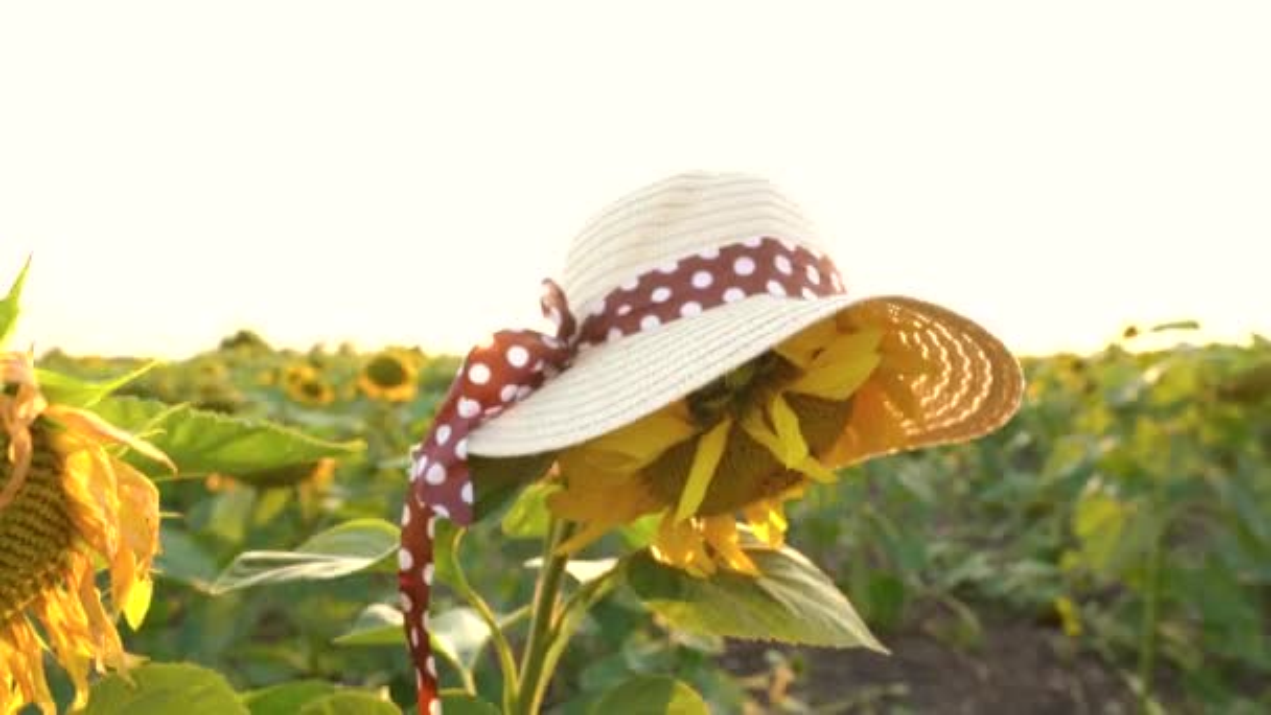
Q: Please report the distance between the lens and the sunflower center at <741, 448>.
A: I'd estimate 172 centimeters.
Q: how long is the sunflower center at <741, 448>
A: Estimated 14 centimeters.
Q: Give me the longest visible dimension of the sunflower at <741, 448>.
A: 26 centimeters, roughly.
